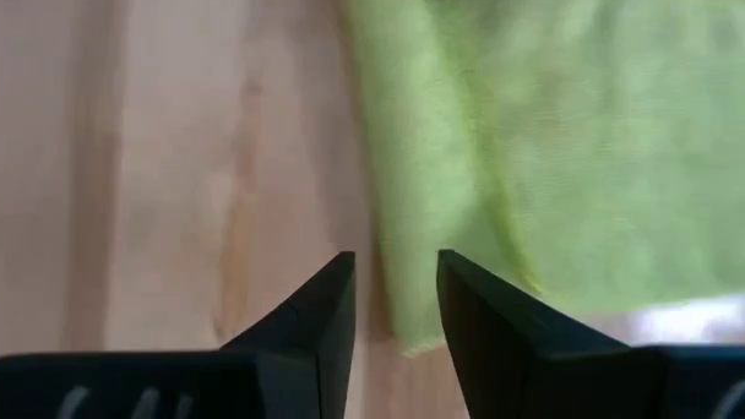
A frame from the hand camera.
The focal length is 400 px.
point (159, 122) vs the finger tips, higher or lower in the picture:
higher
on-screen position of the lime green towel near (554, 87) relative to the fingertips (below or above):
above
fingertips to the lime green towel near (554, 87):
3 inches right; 2 inches up; 3 inches forward
